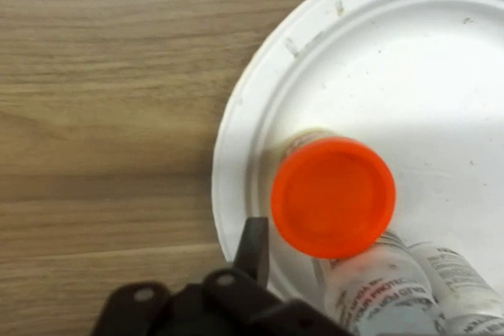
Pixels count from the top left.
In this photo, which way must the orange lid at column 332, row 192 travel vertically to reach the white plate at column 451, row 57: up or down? up
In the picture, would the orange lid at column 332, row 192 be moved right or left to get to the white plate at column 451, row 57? right
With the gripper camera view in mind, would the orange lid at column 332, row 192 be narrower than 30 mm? no
